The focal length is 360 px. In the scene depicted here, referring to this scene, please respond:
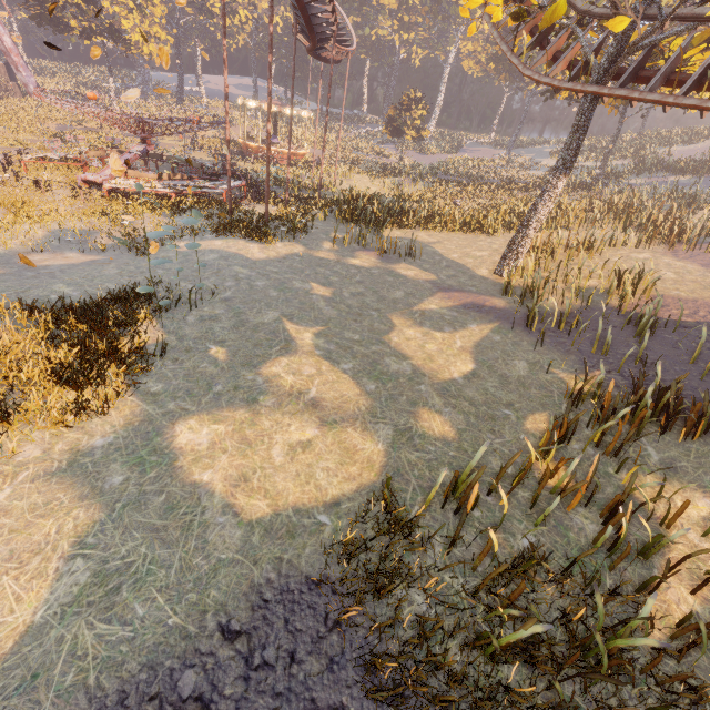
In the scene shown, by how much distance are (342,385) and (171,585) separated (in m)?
4.68

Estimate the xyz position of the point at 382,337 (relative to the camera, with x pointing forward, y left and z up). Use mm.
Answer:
(10055, -770, 487)

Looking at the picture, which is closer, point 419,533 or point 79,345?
point 419,533

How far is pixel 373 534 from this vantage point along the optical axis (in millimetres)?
5316

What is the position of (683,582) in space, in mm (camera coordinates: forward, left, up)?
(5289, -4901, -3397)

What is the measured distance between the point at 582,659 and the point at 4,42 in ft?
221

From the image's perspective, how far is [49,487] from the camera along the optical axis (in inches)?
201

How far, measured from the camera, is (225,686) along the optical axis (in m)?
3.71

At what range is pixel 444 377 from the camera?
8938mm

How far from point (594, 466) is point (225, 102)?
1780 centimetres

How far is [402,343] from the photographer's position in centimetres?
998

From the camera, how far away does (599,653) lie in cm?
449

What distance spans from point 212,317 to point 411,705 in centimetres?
861

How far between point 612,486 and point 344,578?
539 cm

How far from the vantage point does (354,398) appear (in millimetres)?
7738

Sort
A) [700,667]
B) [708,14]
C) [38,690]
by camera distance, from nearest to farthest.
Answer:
[38,690], [700,667], [708,14]

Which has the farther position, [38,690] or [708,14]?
[708,14]

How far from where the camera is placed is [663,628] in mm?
4809

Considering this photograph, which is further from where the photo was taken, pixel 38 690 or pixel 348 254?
pixel 348 254

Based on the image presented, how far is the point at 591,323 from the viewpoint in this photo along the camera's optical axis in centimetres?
1129

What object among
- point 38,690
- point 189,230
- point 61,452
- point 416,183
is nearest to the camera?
point 38,690

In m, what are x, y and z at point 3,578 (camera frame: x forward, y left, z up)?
(4.16, 4.11, -2.62)

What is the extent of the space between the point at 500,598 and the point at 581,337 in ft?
28.4
